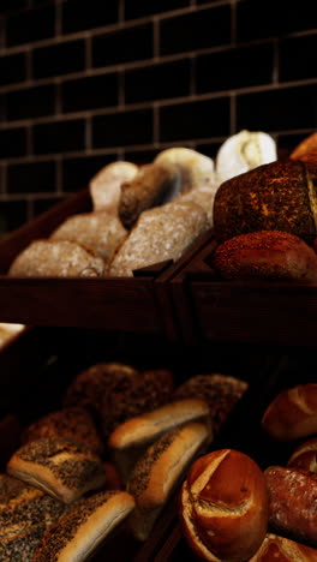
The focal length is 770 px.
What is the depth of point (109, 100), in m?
1.355
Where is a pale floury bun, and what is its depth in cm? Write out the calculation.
Pixel: (189, 166)
Endpoints: (161, 151), (214, 180)
Size in the image = sqrt((214 - 161)**2 + (180 - 151)**2) = 60 px
Actual size ~ 8.0 cm
Depth = focal length * actual size / size in the image = 770 * 8.0 / 60 = 102.7 cm
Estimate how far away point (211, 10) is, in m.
1.240
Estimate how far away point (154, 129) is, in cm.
131.9
